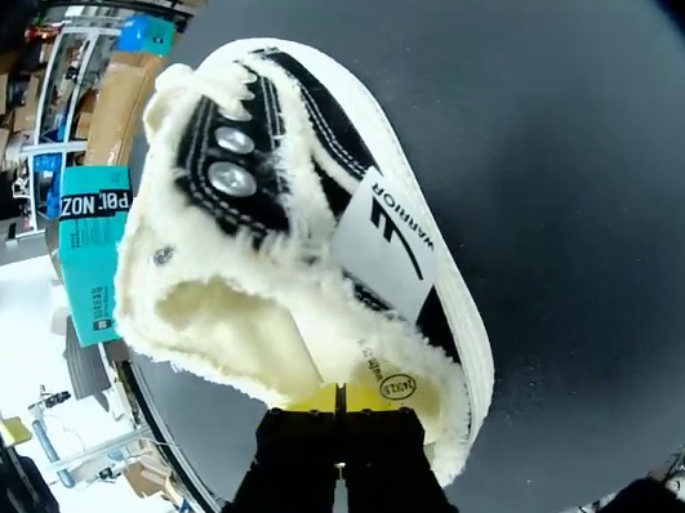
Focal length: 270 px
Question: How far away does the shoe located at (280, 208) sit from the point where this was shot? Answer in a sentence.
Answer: The shoe located at (280, 208) lies at roughly 5.6 cm from the camera.

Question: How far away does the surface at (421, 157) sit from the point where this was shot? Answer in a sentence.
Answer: The surface at (421, 157) lies at roughly 11.5 cm from the camera.

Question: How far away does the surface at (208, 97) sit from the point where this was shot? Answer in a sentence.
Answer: The surface at (208, 97) lies at roughly 6.7 cm from the camera.

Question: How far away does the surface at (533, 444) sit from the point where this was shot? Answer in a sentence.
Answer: The surface at (533, 444) lies at roughly 8.9 cm from the camera.

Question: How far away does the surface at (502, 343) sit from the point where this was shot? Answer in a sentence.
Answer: The surface at (502, 343) lies at roughly 10.2 cm from the camera.

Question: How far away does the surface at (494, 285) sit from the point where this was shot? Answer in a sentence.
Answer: The surface at (494, 285) lies at roughly 10.3 cm from the camera.

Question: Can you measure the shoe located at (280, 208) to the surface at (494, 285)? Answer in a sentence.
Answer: A straight line from the shoe located at (280, 208) to the surface at (494, 285) would be 9.4 cm long.

